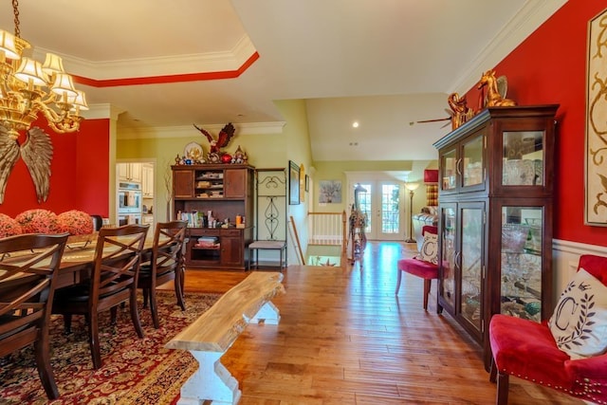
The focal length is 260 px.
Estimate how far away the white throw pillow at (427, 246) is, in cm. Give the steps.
Endpoints: (427, 231), (427, 262)
True size ~ 36.0 cm
Size in pixels = 262 - 231 = 31 px
Distance from the camera = focal length * true size / size in pixels = 260 * 36.0 / 31 = 301.9 cm
